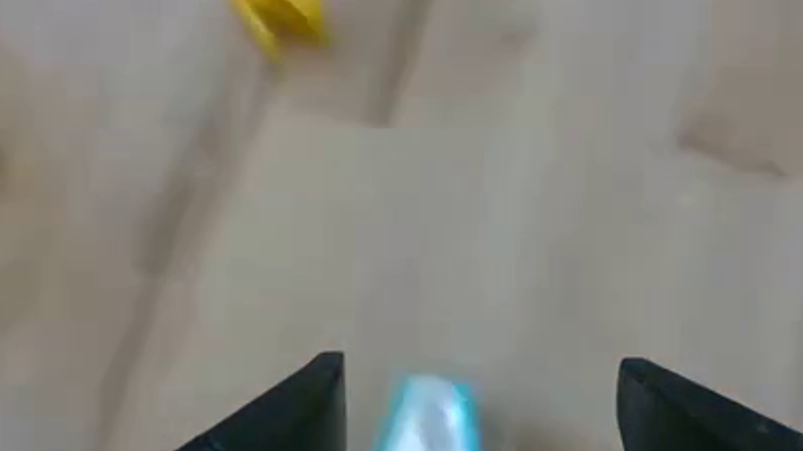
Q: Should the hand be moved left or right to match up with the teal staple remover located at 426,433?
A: left
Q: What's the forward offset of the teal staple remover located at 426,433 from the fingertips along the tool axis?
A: about 67 millimetres
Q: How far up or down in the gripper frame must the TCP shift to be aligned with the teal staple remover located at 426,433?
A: down: 55 millimetres
